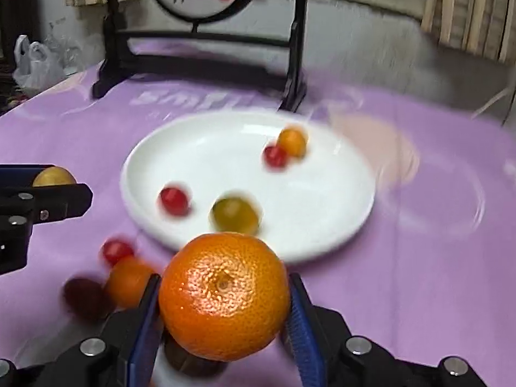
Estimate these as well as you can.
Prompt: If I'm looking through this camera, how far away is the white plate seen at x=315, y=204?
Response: Around 33.7 cm.

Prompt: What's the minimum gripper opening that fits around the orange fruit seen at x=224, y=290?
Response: Just about 4.1 cm.

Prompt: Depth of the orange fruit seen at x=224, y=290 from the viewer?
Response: Its depth is about 9.6 cm.

